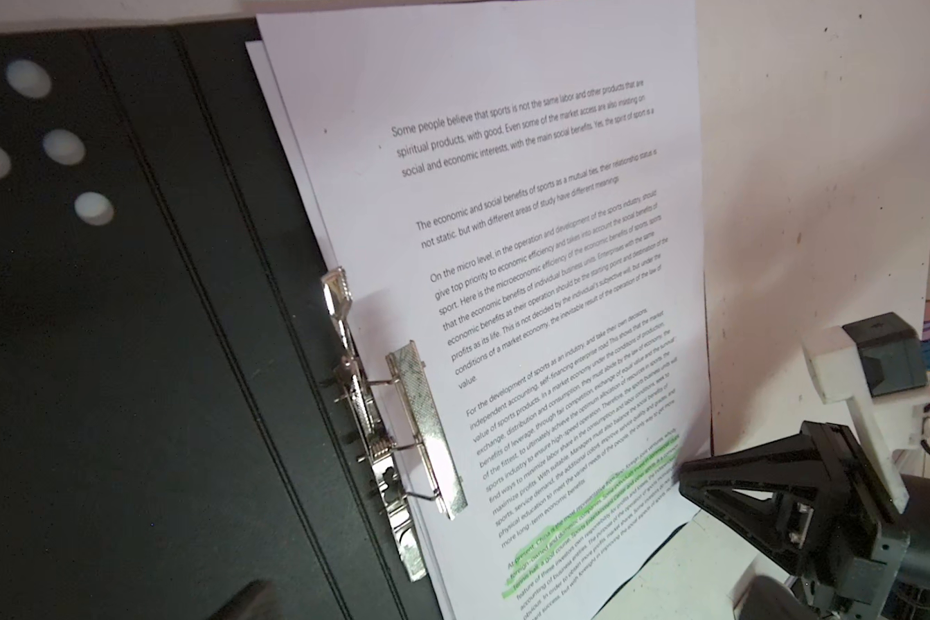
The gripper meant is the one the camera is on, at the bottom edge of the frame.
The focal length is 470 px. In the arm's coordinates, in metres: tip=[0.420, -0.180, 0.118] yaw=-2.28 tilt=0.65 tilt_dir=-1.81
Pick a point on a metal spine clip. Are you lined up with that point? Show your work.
Metal spine clip: pixel (381, 447)
Where the gripper would land, going straight down: (345, 447)
Gap right in the image ≈ 0.013 m
Gap up in the image ≈ -0.002 m
Image right, in the arm's axes = (cos(yaw), sin(yaw)) = (cos(-2.28), sin(-2.28)) = (-0.651, -0.759)
Image up, in the arm's axes = (-sin(yaw), cos(yaw)) = (0.759, -0.651)
Move = gap right · image right + gap up · image up = 0.013 · (-0.651, -0.759) + (-0.002) · (0.759, -0.651) = (-0.010, -0.009) m
New position = tip + move = (0.420, -0.180) + (-0.010, -0.009) = (0.410, -0.189) m
Length of the move = √((-0.010)² + (-0.009)²) = 0.013 m
Lined up (within 0.02 m)? 0.013 < 0.02, so yes
